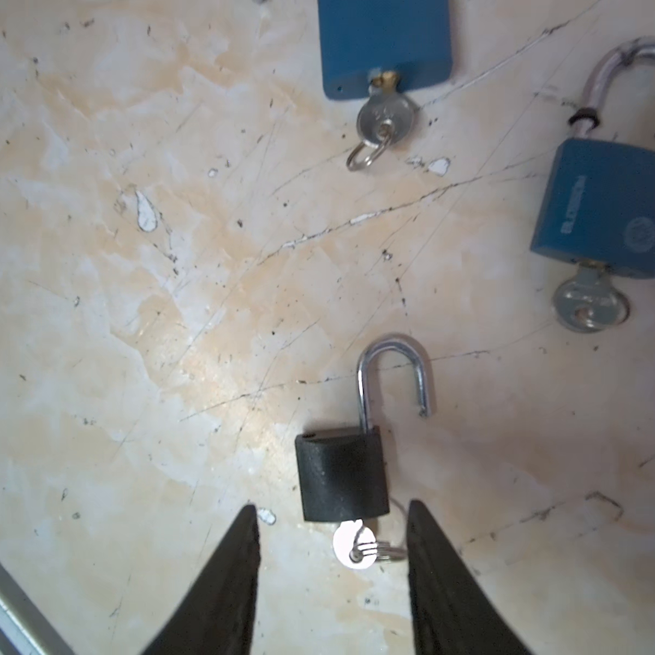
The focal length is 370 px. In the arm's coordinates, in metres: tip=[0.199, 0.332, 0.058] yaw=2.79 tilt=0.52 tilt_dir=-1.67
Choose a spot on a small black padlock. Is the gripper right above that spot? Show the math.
Small black padlock: at (341, 479)
Where the gripper would land: (338, 477)
Offset right in the picture ≈ 0.001 m
Offset up in the picture ≈ -0.001 m
Picture right, in the arm's axes = (cos(yaw), sin(yaw)) = (cos(2.79), sin(2.79)) = (-0.939, 0.344)
Picture up, in the arm's axes = (-sin(yaw), cos(yaw)) = (-0.344, -0.939)
Move = offset right × picture right + offset up × picture up = 0.001 × (-0.939, 0.344) + (-0.001) × (-0.344, -0.939) = (-0.001, 0.001) m
New position = tip + move = (0.199, 0.332) + (-0.001, 0.001) = (0.198, 0.333) m
Length of the move = √((-0.001)² + 0.001²) = 0.001 m
Lined up (within 0.02 m)? 0.001 < 0.02, so yes
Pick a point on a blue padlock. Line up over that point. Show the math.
Blue padlock: at (608, 209)
Where the gripper would land: (338, 477)
Offset right in the picture ≈ 0.086 m
Offset up in the picture ≈ 0.083 m
Picture right, in the arm's axes = (cos(yaw), sin(yaw)) = (cos(2.79), sin(2.79)) = (-0.939, 0.344)
Picture up, in the arm's axes = (-sin(yaw), cos(yaw)) = (-0.344, -0.939)
Move = offset right × picture right + offset up × picture up = 0.086 × (-0.939, 0.344) + 0.083 × (-0.344, -0.939) = (-0.109, -0.048) m
New position = tip + move = (0.199, 0.332) + (-0.109, -0.048) = (0.090, 0.284) m
Length of the move = √((-0.109)² + (-0.048)²) = 0.119 m
Lined up to begin with (within 0.02 m)? 0.119 ≥ 0.02, so no
